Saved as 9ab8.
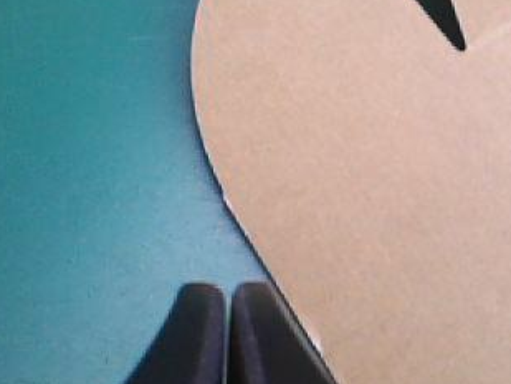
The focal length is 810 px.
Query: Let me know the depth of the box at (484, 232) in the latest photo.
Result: Looks like 28.3 cm.
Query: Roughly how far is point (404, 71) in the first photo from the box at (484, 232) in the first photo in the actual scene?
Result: Best guess: 6.3 cm.
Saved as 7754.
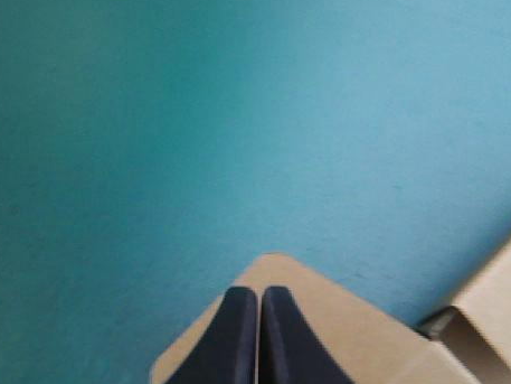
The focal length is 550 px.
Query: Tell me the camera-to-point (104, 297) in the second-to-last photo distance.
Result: I'd say 28.8 cm.
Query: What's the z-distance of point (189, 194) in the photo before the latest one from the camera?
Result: About 30.1 cm.
